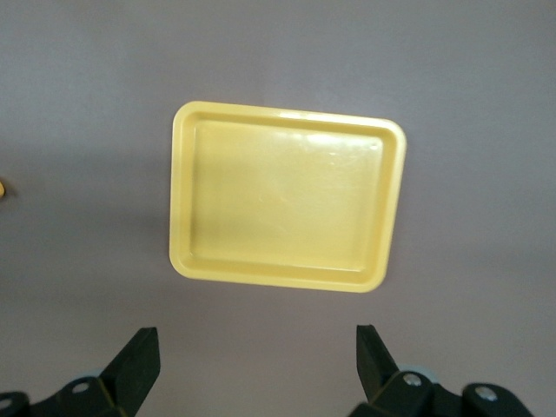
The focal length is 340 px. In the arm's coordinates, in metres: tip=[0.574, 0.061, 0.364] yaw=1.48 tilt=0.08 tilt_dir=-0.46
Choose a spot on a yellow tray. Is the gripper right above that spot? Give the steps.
Yellow tray: pixel (284, 195)
Where the gripper would land: (277, 203)
Offset right in the picture ~ 0.011 m
Offset up in the picture ~ 0.013 m
Picture right, in the arm's axes = (cos(yaw), sin(yaw)) = (cos(1.48), sin(1.48)) = (0.091, 0.996)
Picture up, in the arm's axes = (-sin(yaw), cos(yaw)) = (-0.996, 0.091)
Move = offset right * picture right + offset up * picture up = 0.011 * (0.091, 0.996) + 0.013 * (-0.996, 0.091) = (-0.012, 0.012) m
New position = tip + move = (0.574, 0.061) + (-0.012, 0.012) = (0.562, 0.073) m
Distance to move = sqrt((-0.012)**2 + 0.012**2) = 0.017 m
Lined up (within 0.02 m)? 0.017 < 0.02, so yes
